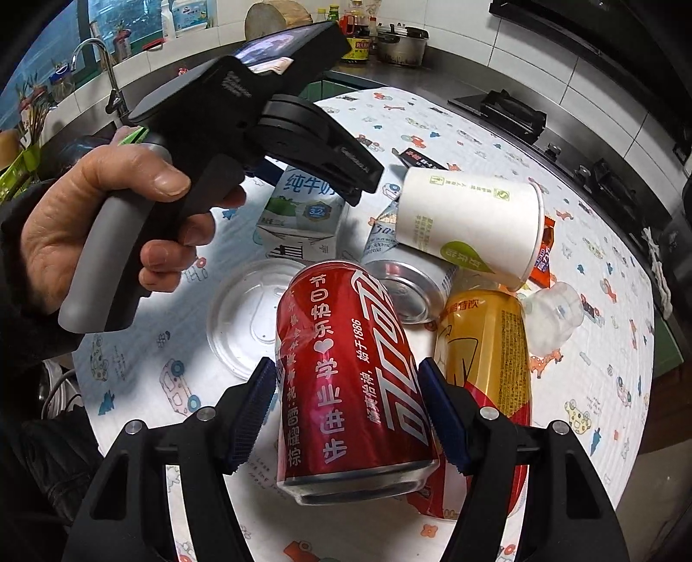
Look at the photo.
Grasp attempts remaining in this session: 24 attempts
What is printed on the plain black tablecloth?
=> The tablecloth is white, with small colourful pictures.
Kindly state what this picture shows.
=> The picture shows a gripper at a red drink can on a cluttered kitchen table while a hand holds a handheld device nearby.
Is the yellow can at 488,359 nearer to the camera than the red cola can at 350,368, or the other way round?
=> The red cola can.
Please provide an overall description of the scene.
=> A black gripper is positioned around a red drink can on a table covered with a white, patterned cloth, where other cans, a paper cup, a carton and a clear plastic lid are gathered. At the left, a hand holds a black and grey handheld device. A kitchen counter with a faucet, a pot and a stove is visible in the background.
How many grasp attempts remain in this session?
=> 24 attempts
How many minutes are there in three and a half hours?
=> 210 minutes
